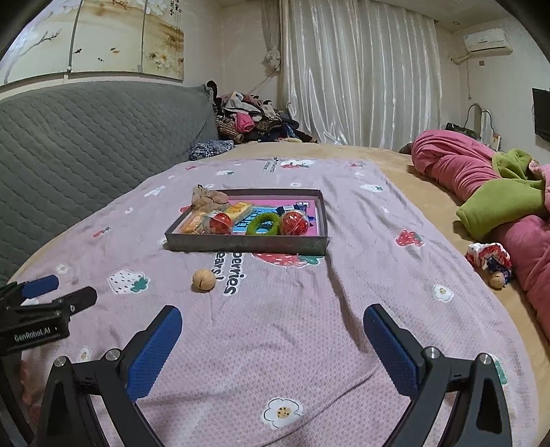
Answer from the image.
Q: Using depth, how far is the walnut at pixel column 203, row 280 from the blanket at pixel column 312, row 332?
[1] 0.046 meters [2] 0.086 meters [3] 0.159 meters [4] 0.025 meters
A: 3
Q: Which is the more faraway one, the tray at pixel column 247, row 243 or the surface at column 174, row 374?
[1] the tray at pixel column 247, row 243 [2] the surface at column 174, row 374
A: 1
Q: How far off is the bed at pixel column 419, row 193 from whoever took this picture?
[1] 1.383 meters [2] 6.668 meters [3] 3.037 meters [4] 0.630 meters
A: 4
